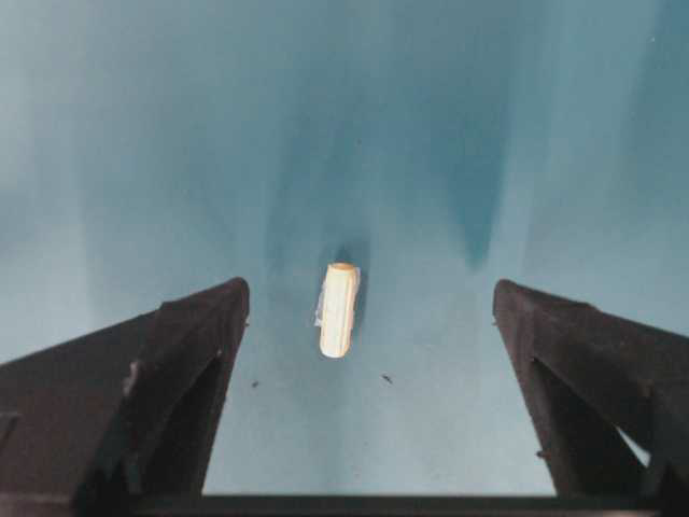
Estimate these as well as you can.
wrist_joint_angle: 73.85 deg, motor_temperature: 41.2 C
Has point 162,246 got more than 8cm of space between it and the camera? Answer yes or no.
Yes
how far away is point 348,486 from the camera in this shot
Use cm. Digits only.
20.8
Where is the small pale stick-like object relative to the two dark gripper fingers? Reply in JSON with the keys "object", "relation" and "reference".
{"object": "small pale stick-like object", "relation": "between", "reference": "two dark gripper fingers"}
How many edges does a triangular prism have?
A triangular prism has nine edges.
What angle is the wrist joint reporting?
The wrist joint is reporting an angle of 73.85 degrees.
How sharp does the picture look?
Somewhat soft and low-resolution.
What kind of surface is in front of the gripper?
It is a smooth, plain blue-grey surface with a few small dark specks on it.
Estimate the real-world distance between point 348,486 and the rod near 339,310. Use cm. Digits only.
6.0
